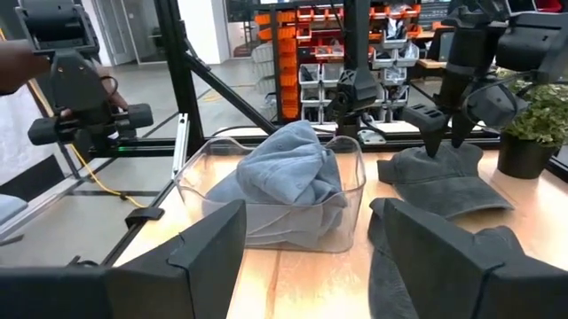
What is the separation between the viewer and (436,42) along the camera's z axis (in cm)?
204.7

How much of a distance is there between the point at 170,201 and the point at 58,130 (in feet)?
0.69

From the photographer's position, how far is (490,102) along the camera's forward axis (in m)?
0.38

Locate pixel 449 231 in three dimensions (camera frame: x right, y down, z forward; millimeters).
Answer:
(43, 19, 75)

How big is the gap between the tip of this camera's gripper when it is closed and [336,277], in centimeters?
27.9

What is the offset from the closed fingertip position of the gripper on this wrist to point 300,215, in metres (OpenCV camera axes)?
(0.008, 0.049, 0.243)

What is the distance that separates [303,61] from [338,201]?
226.8cm

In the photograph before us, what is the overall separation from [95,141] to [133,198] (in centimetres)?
158.6

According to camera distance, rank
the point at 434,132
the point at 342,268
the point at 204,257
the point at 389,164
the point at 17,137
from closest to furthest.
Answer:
the point at 204,257 < the point at 342,268 < the point at 434,132 < the point at 389,164 < the point at 17,137

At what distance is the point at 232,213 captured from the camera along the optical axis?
88 mm

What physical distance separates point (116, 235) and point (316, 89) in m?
1.72

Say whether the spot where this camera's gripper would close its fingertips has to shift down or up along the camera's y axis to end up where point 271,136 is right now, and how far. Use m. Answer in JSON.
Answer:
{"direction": "up", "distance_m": 0.055}

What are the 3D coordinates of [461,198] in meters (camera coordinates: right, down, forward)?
(0.262, 0.055, 0.420)

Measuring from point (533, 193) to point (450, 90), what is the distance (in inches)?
9.51

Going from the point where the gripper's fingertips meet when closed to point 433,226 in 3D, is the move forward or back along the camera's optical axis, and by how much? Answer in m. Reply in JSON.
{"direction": "back", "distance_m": 0.031}

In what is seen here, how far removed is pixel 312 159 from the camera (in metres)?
0.36

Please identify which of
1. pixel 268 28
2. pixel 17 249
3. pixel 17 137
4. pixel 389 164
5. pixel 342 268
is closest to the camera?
pixel 342 268

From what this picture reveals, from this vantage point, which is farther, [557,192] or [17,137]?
[17,137]

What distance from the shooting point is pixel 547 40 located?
31.9cm

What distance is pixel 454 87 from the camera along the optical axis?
16.44 inches

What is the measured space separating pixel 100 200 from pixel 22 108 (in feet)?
2.80

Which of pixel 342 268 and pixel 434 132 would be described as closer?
pixel 342 268

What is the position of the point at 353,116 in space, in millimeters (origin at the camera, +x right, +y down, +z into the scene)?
(153, -100, 636)

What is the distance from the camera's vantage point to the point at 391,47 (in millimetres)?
2014

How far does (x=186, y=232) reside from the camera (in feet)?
0.25

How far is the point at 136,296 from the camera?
0.04 m

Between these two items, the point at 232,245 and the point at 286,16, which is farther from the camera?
the point at 286,16
